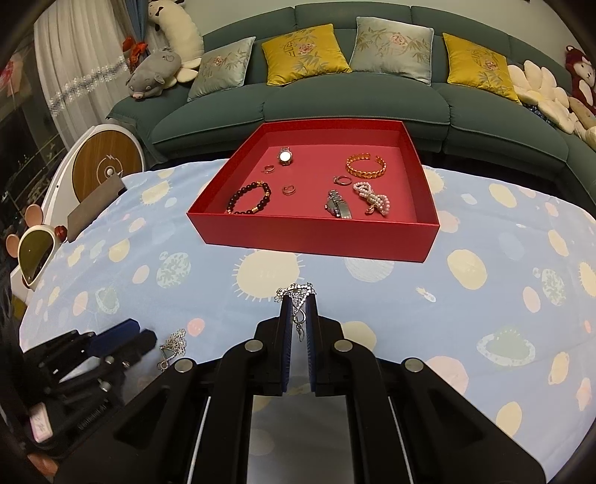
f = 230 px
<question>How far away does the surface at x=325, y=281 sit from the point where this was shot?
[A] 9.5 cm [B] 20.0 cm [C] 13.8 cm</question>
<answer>[B]</answer>
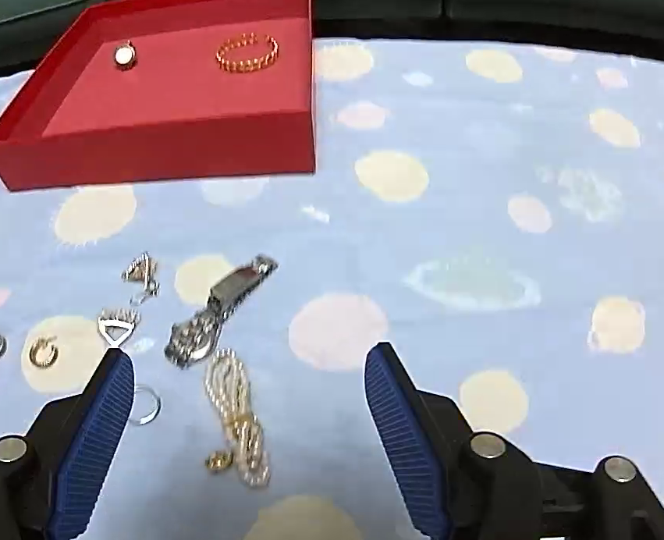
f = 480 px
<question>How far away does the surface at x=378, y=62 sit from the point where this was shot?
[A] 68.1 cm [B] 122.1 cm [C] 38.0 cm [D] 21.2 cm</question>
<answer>[C]</answer>
